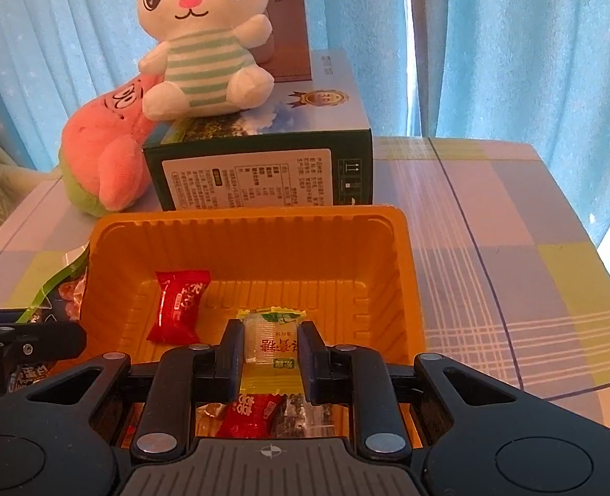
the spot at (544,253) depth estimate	36 centimeters.
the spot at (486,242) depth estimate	38 centimeters.
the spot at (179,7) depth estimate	27 centimeters.
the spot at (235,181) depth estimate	34 centimeters.
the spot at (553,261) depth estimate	35 centimeters.
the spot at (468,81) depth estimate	56 centimeters.
